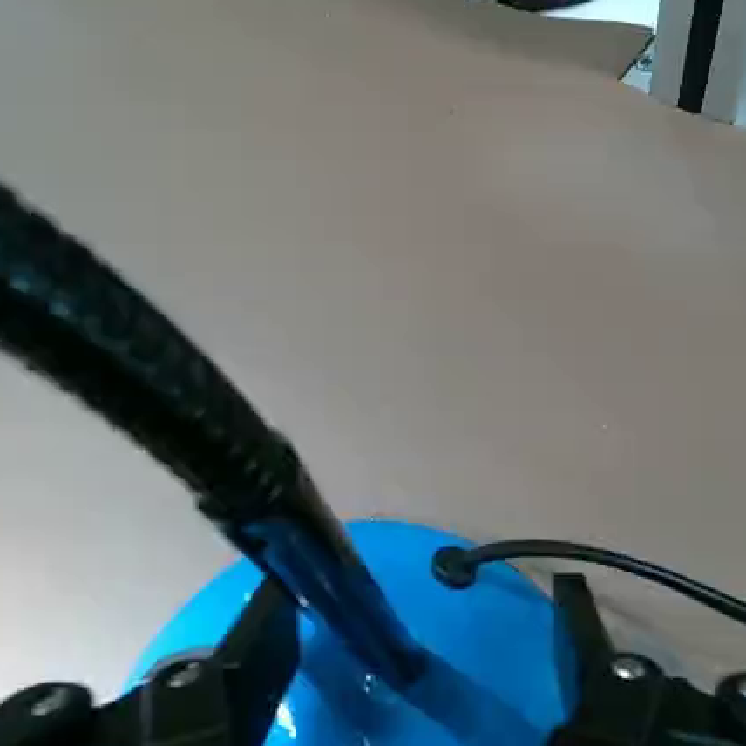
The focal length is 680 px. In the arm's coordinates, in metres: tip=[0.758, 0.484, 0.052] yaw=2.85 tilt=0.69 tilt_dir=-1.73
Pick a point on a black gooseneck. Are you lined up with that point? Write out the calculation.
Black gooseneck: pixel (100, 375)
Going straight down, the gripper lands at: (445, 618)
Gap right in the image ≈ -0.002 m
Gap up in the image ≈ -0.013 m (measured parallel to the ground, though from here the point appears above the landing spot)
Image right, in the arm's axes = (cos(yaw), sin(yaw)) = (cos(2.85), sin(2.85)) = (-0.958, 0.287)
Image up, in the arm's axes = (-sin(yaw), cos(yaw)) = (-0.287, -0.958)
Move = gap right × image right + gap up × image up = -0.002 × (-0.958, 0.287) + (-0.013) × (-0.287, -0.958) = (0.006, 0.012) m
Goal = tip + move = (0.758, 0.484) + (0.006, 0.012) = (0.764, 0.496) m
Length of the move = √(0.006² + 0.012²) = 0.013 m
Lined up (within 0.02 m)? 0.013 < 0.02, so yes
